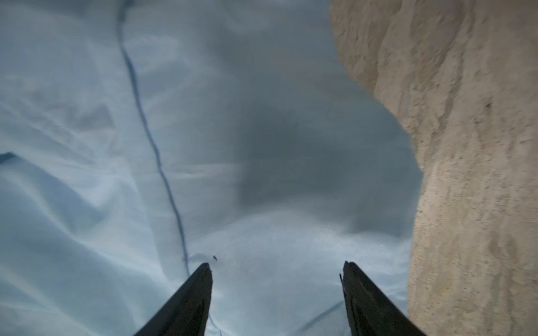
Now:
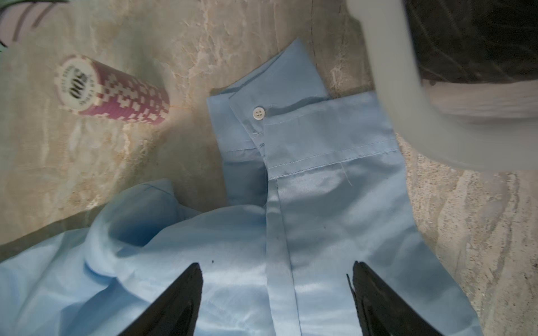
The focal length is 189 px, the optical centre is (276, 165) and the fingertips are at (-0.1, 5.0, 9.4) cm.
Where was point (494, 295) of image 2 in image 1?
[439, 147]
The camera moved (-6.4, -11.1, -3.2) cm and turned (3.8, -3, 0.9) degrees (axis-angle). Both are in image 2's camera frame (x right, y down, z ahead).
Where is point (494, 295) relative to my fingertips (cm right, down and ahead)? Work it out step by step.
Match in image 1: (439, 147)
Lens distortion: small
Without the rotation = (439, 147) rotated by (-3.8, 3, -0.9) degrees = (456, 156)
Shift in y = 156 - 295 = -139 px
Pixels from centre = 156 - 165 = -9 px
Depth = (focal length * move down - pixels from centre * move ahead) / shift = (189 * (-11.1) - (-9) * (-3.2)) / (-139) = (-2097.9 - 28.8) / (-139) = -2126.7 / (-139) = 15.3 cm
Right of the camera: about 17.8 cm
Down from the camera: about 9.9 cm
Offset = (right, down, depth) - fingertips = (17.8, 9.9, 15.3) - (-0.1, 5.0, 9.4) = (17.9, 4.9, 5.9) cm
Is that point where the fingertips would close? no
